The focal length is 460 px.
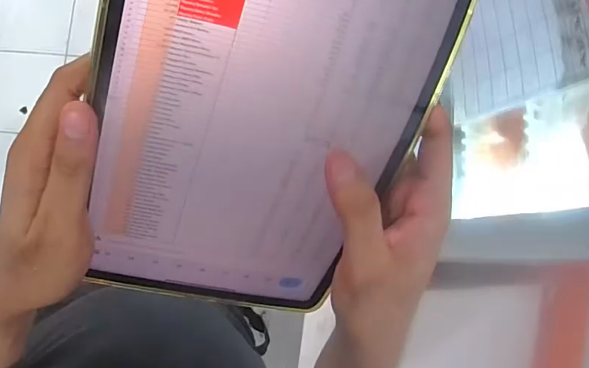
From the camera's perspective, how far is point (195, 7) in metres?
0.18

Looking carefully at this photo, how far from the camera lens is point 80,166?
187 millimetres

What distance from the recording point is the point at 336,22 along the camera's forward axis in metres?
0.20

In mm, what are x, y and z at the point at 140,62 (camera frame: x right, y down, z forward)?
(-65, -53, 184)

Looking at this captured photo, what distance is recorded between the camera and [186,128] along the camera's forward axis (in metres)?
0.21

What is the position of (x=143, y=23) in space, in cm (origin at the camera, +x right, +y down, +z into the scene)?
(-6.0, -6.7, 17.4)

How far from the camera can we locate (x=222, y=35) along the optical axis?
18.6 centimetres

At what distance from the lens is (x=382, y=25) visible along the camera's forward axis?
200 millimetres

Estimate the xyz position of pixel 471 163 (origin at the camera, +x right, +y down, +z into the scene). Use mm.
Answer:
(242, -24, 580)

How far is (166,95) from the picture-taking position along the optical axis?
0.20 metres

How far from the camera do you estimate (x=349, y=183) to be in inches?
8.30

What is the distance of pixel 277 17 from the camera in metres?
0.19
